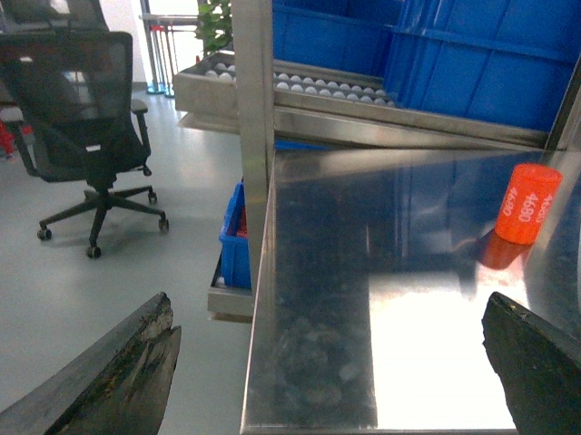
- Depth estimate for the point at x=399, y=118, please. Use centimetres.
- 74.2 centimetres
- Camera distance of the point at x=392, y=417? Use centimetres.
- 24.1 centimetres
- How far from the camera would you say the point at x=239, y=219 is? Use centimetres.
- 110.5 centimetres
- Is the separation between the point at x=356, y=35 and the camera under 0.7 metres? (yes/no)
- No
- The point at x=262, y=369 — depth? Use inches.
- 10.6 inches
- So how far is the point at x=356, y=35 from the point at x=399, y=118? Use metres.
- 0.543 metres
